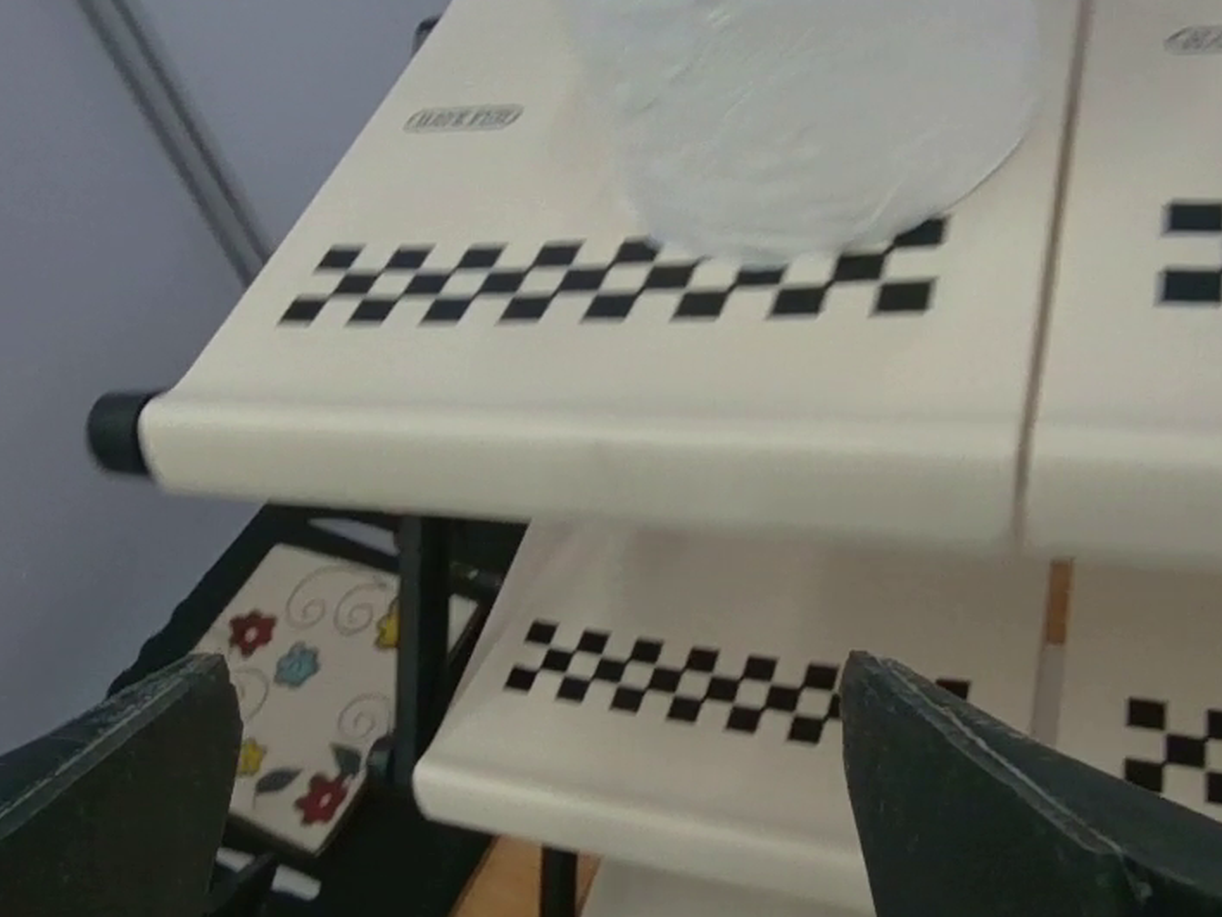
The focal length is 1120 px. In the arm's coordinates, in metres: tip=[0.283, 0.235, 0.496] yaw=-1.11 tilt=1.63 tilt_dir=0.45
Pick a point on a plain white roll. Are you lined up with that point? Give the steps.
Plain white roll: at (808, 63)
Spot straight below the gripper: (624, 855)
Gap right in the picture ≈ 0.061 m
Gap up in the picture ≈ 0.150 m
Picture right, in the arm's axes = (cos(yaw), sin(yaw)) = (cos(-1.11), sin(-1.11)) = (0.445, -0.896)
Picture up, in the arm's axes = (-sin(yaw), cos(yaw)) = (0.896, 0.445)
Move = gap right × picture right + gap up × picture up = 0.061 × (0.445, -0.896) + 0.150 × (0.896, 0.445) = (0.162, 0.012) m
New position = tip + move = (0.283, 0.235) + (0.162, 0.012) = (0.445, 0.247) m
Length of the move = √(0.162² + 0.012²) = 0.162 m
Lined up (within 0.02 m)? 0.162 ≥ 0.02, so no
